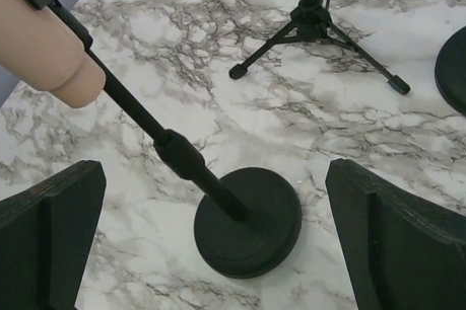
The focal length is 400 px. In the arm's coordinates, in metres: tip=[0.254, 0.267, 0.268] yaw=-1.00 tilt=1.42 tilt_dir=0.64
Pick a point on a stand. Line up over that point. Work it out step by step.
Stand: pixel (311, 21)
Going straight down, the gripper lands at: (335, 274)
Gap right in the picture ≈ 0.020 m (as if seen from straight overhead; perspective puts the point's pixel left of the landing spot)
Gap up in the picture ≈ 0.232 m
Picture right, in the arm's axes = (cos(yaw), sin(yaw)) = (cos(-1.00), sin(-1.00)) = (0.540, -0.841)
Picture up, in the arm's axes = (-sin(yaw), cos(yaw)) = (0.841, 0.540)
Move = gap right · picture right + gap up · picture up = 0.020 · (0.540, -0.841) + 0.232 · (0.841, 0.540) = (0.206, 0.108) m
Target = tip + move = (0.254, 0.267) + (0.206, 0.108) = (0.460, 0.375) m
Length of the move = √(0.206² + 0.108²) = 0.233 m
Lined up already (within 0.02 m)? 0.233 ≥ 0.02, so no
